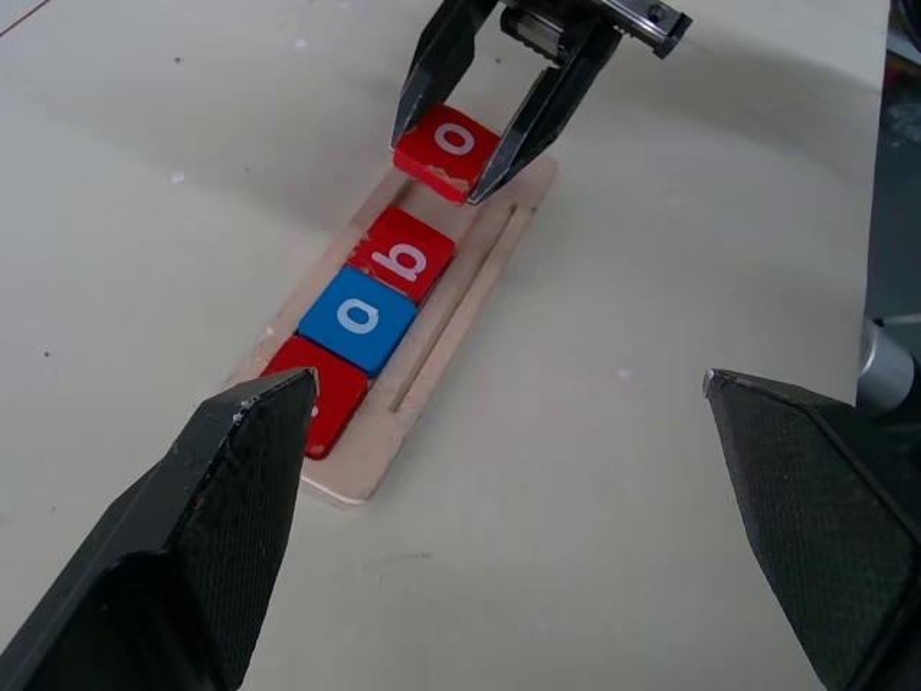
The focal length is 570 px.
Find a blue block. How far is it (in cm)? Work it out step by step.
Position in the image: (360, 317)
Edges: (320, 296), (398, 342)
Span in pixels = sqrt((398 - 320)**2 + (342 - 296)**2) = 91 px
Real span ~ 3.1 cm
Distance from the camera = focal length * real span / span in pixels = 570 * 3.1 / 91 = 19.4 cm
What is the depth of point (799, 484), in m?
0.075
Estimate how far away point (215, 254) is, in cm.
19.8
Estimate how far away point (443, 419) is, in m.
0.190
